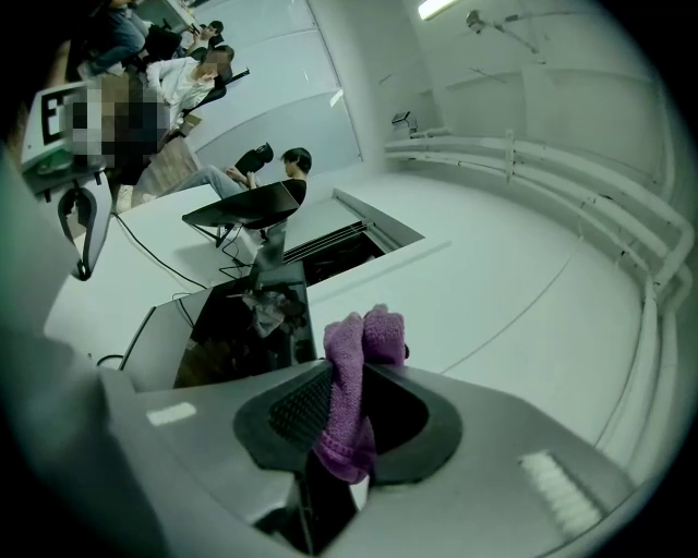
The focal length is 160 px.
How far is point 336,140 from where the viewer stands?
213.7 centimetres

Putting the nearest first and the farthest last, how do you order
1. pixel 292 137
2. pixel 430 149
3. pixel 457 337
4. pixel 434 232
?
pixel 457 337, pixel 434 232, pixel 430 149, pixel 292 137

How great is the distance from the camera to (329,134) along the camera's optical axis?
6.773 feet

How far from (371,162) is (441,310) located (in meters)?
2.829

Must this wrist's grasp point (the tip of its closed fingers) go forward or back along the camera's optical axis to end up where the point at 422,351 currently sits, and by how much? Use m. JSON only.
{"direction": "forward", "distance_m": 0.358}

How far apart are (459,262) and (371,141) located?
268.9 cm

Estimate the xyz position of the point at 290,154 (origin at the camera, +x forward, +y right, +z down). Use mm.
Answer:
(1083, -446, -972)

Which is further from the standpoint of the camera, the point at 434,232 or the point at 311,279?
the point at 311,279

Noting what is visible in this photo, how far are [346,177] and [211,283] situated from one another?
8.667ft

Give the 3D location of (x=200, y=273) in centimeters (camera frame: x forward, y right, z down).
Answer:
(54.5, -60.5, -1.8)

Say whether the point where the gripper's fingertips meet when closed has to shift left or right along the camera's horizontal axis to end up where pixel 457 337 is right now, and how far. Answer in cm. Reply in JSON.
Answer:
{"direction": "right", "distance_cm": 36.3}

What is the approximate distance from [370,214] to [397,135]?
1979 millimetres

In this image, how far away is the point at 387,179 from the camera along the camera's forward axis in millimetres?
2194

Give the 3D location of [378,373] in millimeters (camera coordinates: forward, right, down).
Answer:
(89, 19, 57)

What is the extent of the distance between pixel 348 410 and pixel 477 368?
1.651 feet

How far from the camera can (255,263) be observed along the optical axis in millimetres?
1031

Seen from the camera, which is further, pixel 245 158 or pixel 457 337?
pixel 245 158

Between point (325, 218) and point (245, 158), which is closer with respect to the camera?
point (245, 158)

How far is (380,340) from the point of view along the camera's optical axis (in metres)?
0.102

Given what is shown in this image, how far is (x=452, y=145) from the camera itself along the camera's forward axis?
4.160 feet

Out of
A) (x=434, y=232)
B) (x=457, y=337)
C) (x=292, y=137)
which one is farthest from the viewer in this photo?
(x=292, y=137)

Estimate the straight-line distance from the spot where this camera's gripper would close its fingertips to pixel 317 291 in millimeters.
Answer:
675

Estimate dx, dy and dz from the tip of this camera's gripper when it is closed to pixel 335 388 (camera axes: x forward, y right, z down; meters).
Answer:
(-0.011, -0.001, 0.019)

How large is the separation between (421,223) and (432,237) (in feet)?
0.723

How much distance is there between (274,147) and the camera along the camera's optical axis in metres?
1.964

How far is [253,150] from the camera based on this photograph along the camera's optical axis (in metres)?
1.324

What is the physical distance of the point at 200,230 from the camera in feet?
2.011
